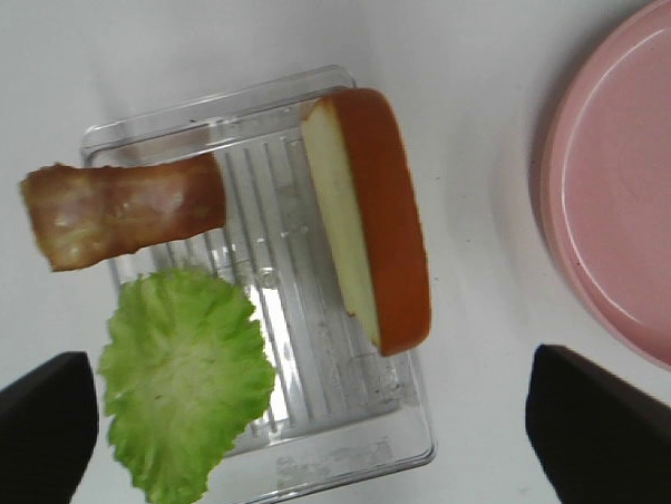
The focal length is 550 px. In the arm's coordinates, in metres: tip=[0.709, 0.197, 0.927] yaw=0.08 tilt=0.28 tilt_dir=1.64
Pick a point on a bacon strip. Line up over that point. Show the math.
Bacon strip: at (93, 216)
Going straight down, the gripper lands at: (304, 269)
Gap right in the image ≈ -0.095 m
Gap up in the image ≈ 0.031 m
Image right, in the arm's axes = (cos(yaw), sin(yaw)) = (cos(0.08), sin(0.08)) = (0.997, 0.080)
Image up, in the arm's axes = (-sin(yaw), cos(yaw)) = (-0.080, 0.997)
Move = gap right * image right + gap up * image up = -0.095 * (0.997, 0.080) + 0.031 * (-0.080, 0.997) = (-0.097, 0.023) m
New position = tip + move = (0.709, 0.197) + (-0.097, 0.023) = (0.612, 0.220) m
Length of the move = sqrt((-0.097)^2 + 0.023^2) = 0.100 m
Already lined up (within 0.02 m)? 0.100 >= 0.02, so no
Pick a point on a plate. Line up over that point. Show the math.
Plate: at (605, 192)
Going straight down, the gripper lands at: (304, 269)
Gap right in the image ≈ 0.165 m
Gap up in the image ≈ 0.046 m
Image right, in the arm's axes = (cos(yaw), sin(yaw)) = (cos(0.08), sin(0.08)) = (0.997, 0.080)
Image up, in the arm's axes = (-sin(yaw), cos(yaw)) = (-0.080, 0.997)
Move = gap right * image right + gap up * image up = 0.165 * (0.997, 0.080) + 0.046 * (-0.080, 0.997) = (0.161, 0.059) m
New position = tip + move = (0.709, 0.197) + (0.161, 0.059) = (0.870, 0.256) m
Length of the move = sqrt(0.161^2 + 0.059^2) = 0.171 m
Already lined up (within 0.02 m)? 0.171 >= 0.02, so no
